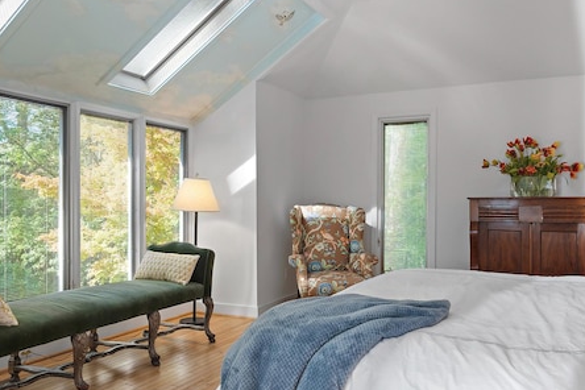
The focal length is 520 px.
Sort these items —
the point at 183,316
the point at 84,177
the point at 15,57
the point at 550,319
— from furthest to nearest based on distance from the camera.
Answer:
the point at 183,316
the point at 84,177
the point at 15,57
the point at 550,319

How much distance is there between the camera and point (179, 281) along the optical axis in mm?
4102

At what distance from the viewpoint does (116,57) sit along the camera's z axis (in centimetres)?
397

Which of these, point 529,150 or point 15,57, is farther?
point 529,150

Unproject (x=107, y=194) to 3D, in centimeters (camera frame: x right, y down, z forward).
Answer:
(-157, 0, 451)

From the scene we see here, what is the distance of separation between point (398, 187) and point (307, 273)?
4.81ft

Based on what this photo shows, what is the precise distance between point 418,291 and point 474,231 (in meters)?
2.55

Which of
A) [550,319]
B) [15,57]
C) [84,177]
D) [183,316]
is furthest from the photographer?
[183,316]

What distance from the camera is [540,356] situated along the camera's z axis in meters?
1.45

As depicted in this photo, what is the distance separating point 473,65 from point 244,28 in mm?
2200

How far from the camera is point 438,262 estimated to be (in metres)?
5.28

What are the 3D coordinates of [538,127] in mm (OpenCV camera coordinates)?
(2352, -648, 4898)

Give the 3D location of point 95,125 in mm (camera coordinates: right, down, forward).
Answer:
(-1648, -579, 4462)

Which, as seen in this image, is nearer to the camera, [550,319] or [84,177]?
[550,319]

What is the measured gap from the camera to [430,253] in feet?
17.5

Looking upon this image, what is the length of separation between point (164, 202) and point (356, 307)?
3.55m

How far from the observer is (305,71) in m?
5.35

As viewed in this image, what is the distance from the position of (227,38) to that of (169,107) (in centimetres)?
94

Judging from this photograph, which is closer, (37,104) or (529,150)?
(37,104)

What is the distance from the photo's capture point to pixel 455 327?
5.82 ft

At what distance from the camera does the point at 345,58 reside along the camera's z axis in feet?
17.2

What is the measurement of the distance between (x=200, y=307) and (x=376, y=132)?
2.60 metres

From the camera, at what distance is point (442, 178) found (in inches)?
209
